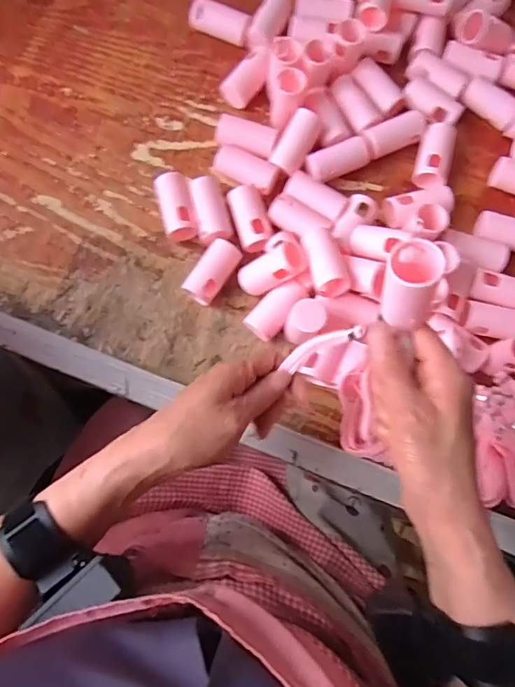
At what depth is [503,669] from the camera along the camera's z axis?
0.268m

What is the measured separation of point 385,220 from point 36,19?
0.454 m

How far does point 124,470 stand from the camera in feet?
1.003

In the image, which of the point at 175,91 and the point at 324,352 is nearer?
the point at 324,352

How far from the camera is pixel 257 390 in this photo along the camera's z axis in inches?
13.66

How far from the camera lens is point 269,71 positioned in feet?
1.683

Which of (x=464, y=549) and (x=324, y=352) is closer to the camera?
(x=464, y=549)

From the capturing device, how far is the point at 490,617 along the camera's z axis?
0.269 metres

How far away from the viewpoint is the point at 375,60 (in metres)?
0.532

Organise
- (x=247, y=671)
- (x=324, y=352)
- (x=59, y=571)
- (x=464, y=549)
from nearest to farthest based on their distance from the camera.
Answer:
(x=247, y=671) < (x=464, y=549) < (x=59, y=571) < (x=324, y=352)

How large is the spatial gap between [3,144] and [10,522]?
1.343 feet

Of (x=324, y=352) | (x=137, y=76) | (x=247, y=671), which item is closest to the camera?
(x=247, y=671)

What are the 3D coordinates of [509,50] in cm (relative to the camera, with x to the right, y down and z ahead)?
(28.7, -33.4, 55.5)

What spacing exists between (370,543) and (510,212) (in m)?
0.381

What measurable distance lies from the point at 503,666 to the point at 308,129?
0.464m

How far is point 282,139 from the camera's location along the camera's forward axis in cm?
50.0

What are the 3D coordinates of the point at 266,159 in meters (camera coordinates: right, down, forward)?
(0.009, -0.193, 0.512)

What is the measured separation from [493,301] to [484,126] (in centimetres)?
20.9

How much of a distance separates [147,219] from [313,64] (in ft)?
0.763

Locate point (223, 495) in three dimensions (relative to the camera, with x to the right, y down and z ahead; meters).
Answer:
(-0.036, 0.161, 0.516)

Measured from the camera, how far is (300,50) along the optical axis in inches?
19.40

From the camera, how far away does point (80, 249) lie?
0.502m

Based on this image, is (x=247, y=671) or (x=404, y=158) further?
(x=404, y=158)
